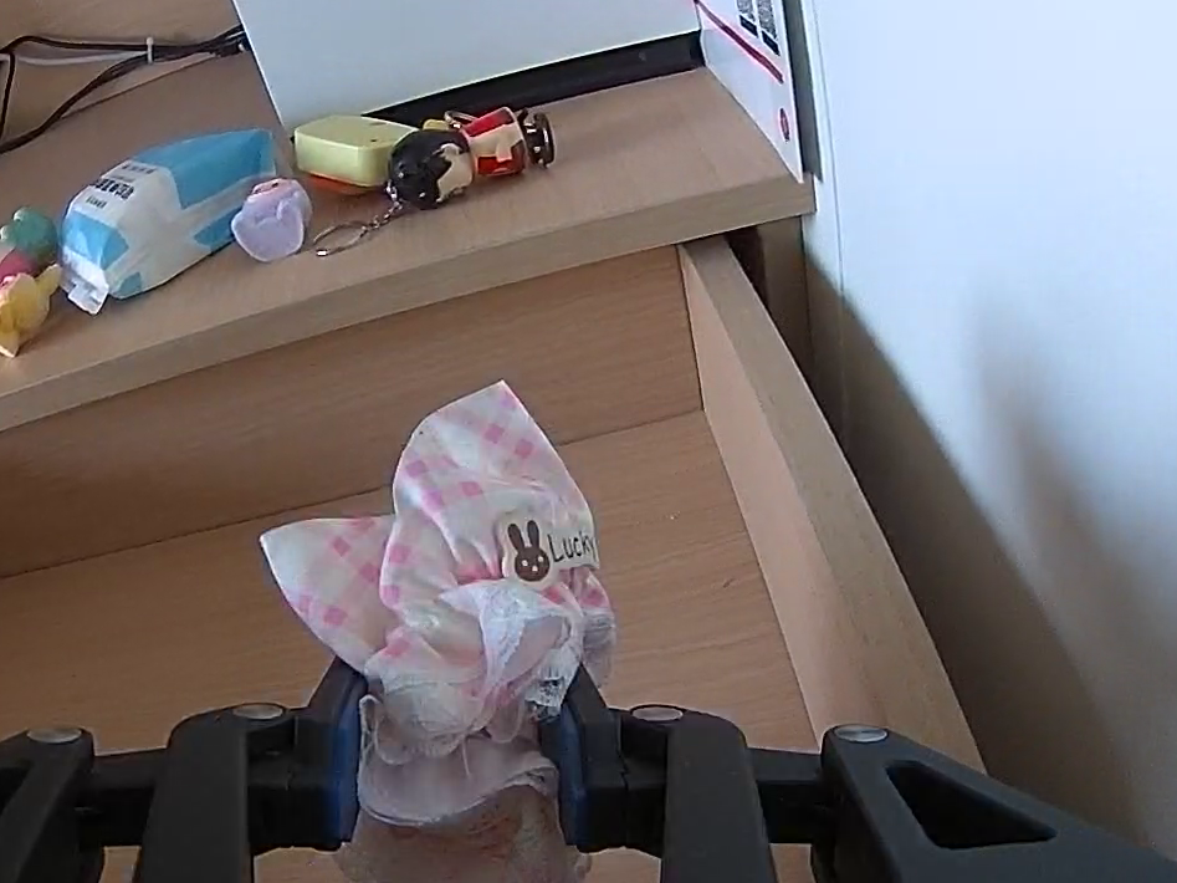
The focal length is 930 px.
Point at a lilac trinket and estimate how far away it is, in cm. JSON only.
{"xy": [274, 223], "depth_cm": 35.5}
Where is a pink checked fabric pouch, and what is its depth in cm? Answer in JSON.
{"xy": [485, 608], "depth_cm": 12.3}
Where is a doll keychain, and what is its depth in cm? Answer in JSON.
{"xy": [460, 161], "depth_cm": 34.5}
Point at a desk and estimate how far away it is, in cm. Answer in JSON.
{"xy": [503, 235], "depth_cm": 32.7}
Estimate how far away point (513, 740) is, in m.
0.121
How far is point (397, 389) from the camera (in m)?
0.390
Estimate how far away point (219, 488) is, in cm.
42.3
